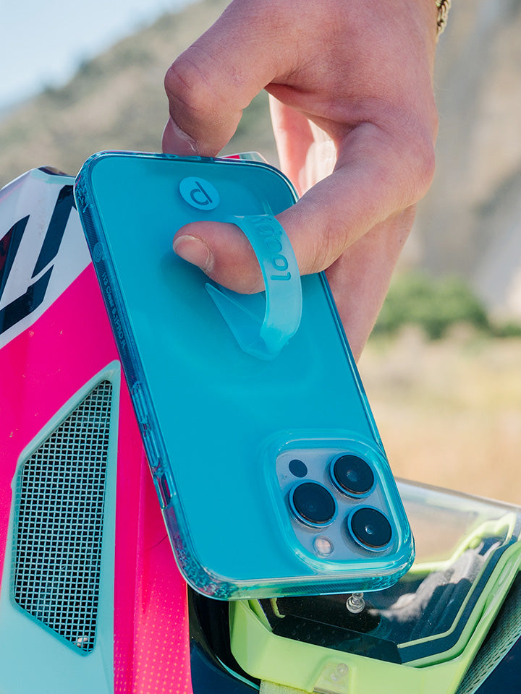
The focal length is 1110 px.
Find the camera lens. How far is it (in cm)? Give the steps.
Location: (370, 528)
Endpoints: (354, 511), (387, 544)
Size in the image = √((387 − 354)² + (544 − 511)²) = 47 px
Real size ≈ 1.5 cm
Distance = focal length × real size / size in the image = 1110 × 1.5 / 47 = 35.4 cm
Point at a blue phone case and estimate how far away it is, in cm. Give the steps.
Location: (242, 390)
Endpoints: (137, 155), (328, 589)
Size in the image = √((328 − 137)² + (589 − 155)²) = 474 px
Real size ≈ 15.7 cm
Distance = focal length × real size / size in the image = 1110 × 15.7 / 474 = 36.8 cm
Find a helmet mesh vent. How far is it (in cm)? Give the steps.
Location: (64, 523)
Endpoints: (53, 630), (98, 384)
Size in the image = √((98 − 53)² + (630 − 384)²) = 250 px
Real size ≈ 8.4 cm
Distance = focal length × real size / size in the image = 1110 × 8.4 / 250 = 37.3 cm
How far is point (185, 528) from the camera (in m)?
0.339
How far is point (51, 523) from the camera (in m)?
0.372
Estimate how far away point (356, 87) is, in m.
0.411
